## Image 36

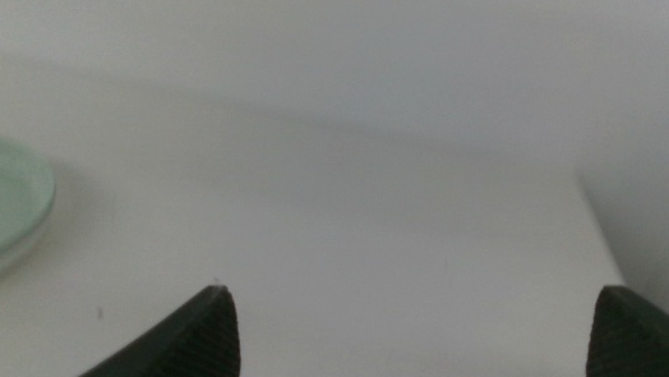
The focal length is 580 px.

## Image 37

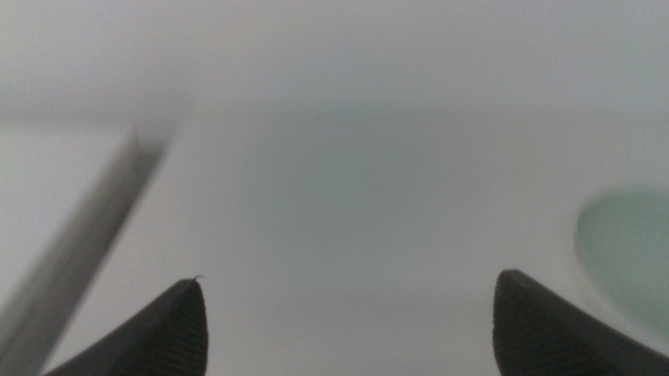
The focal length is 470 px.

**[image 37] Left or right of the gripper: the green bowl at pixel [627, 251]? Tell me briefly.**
Right, I think.

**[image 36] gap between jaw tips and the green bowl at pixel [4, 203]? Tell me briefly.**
I'd put it at 389 millimeters.

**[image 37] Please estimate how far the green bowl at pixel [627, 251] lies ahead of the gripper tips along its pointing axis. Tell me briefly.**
The green bowl at pixel [627, 251] is 262 millimeters ahead.

